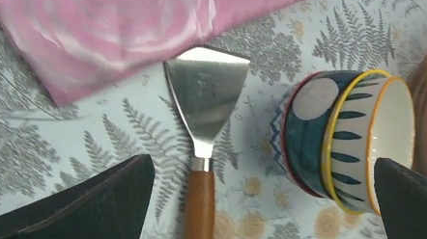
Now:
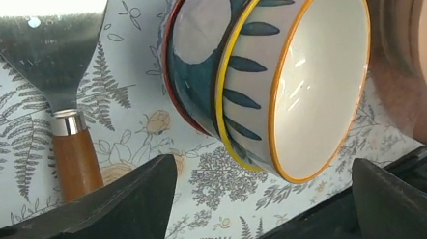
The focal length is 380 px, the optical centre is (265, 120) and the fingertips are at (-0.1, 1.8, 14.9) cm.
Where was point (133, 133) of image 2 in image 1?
[235, 190]
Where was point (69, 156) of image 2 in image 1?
[199, 188]
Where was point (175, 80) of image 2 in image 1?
[288, 140]
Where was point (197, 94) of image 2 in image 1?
[304, 153]
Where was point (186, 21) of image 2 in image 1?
[305, 96]
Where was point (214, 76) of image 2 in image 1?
[324, 130]
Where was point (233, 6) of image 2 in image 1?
[339, 86]
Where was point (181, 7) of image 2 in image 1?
[296, 93]
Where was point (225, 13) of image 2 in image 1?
[334, 90]
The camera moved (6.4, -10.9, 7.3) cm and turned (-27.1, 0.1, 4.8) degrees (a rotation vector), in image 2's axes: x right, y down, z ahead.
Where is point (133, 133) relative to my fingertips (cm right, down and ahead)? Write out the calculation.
In image 1: (235, 190)
Lens distortion: small
With the camera's turn undone = (235, 190) rotated by (27.1, -0.1, -4.8) degrees = (232, 9)
Disparity in y = 9 − 133 = -124 px
Pixels from centre = 9 − 120 = -111 px
Depth = (focal length × move down − pixels from centre × move ahead) / disparity = (380 × (-10.9) − (-111) × 7.3) / (-124) = (-4142 − (-810.3)) / (-124) = -3331.7 / (-124) = 26.9 cm
Right of the camera = (x − centre x) × depth / focal length = (133 − 265) × 26.9 / 380 = -9.3 cm
Down from the camera = (y − centre y) × depth / focal length = (133 − 120) × 26.9 / 380 = 0.9 cm
From the fingertips = (right, down, depth) − fingertips = (-9.3, 0.9, 26.9) − (-0.1, 1.8, 14.9) = (-9.2, -0.9, 12.0) cm
Between the fingers? no
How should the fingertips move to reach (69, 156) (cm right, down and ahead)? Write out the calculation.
In image 1: (199, 188)
Lens distortion: small
With the camera's turn undone = (199, 188) rotated by (27.1, -0.1, -4.8) degrees = (195, 10)
Disparity in y = 10 − 156 = -146 px
Pixels from centre = 10 − 120 = -110 px
Depth = (focal length × move down − pixels from centre × move ahead) / disparity = (380 × (-10.9) − (-110) × 7.3) / (-146) = (-4142 − (-803)) / (-146) = -3339 / (-146) = 22.9 cm
Right of the camera ≈ -12.0 cm
Down from the camera ≈ 2.2 cm
From the fingertips = (right, down, depth) − fingertips = (-12.0, 2.2, 22.9) − (-0.1, 1.8, 14.9) = (-11.9, 0.4, 8.0) cm
Between the fingers? no
